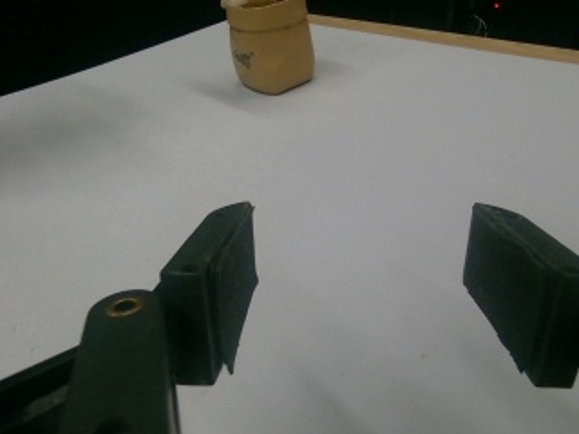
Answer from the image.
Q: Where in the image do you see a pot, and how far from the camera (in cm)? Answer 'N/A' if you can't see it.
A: (272, 44), 34.7 centimeters
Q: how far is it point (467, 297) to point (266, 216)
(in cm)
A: 12.2
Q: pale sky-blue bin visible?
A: no
